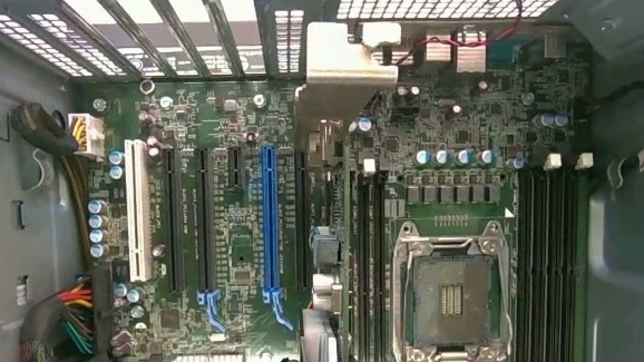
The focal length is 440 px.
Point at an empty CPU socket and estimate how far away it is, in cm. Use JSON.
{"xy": [449, 293], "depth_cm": 28.4}
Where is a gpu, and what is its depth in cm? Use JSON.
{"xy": [321, 339], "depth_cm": 14.1}
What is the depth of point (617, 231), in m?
0.264
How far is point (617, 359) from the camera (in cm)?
26.4
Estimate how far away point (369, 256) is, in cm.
28.1
